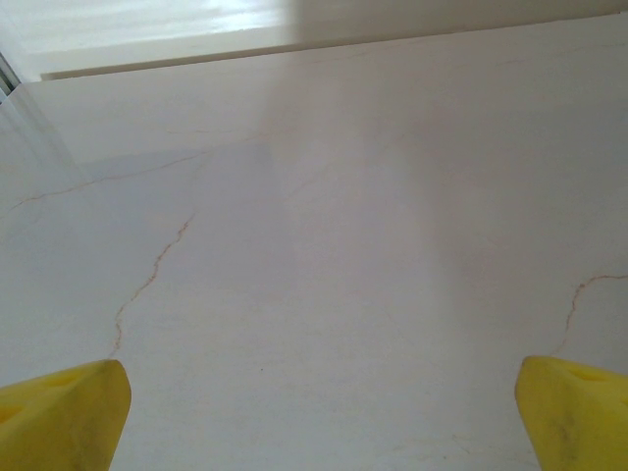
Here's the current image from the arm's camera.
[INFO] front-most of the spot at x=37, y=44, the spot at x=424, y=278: the spot at x=424, y=278
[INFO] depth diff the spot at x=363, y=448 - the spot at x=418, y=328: -3 centimeters
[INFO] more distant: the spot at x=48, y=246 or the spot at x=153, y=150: the spot at x=153, y=150
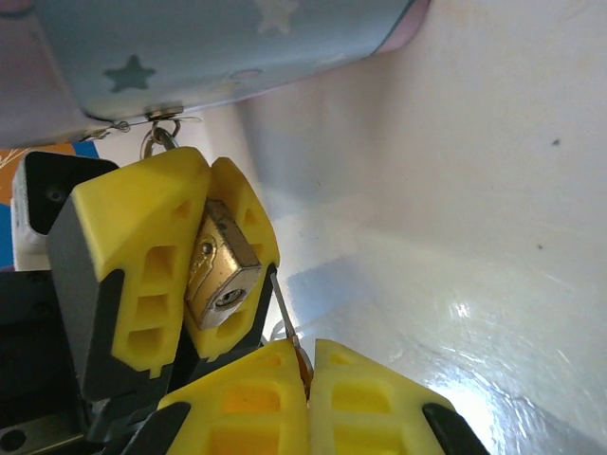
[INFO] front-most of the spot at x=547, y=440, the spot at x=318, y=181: the spot at x=547, y=440
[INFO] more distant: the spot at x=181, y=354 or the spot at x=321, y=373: the spot at x=181, y=354
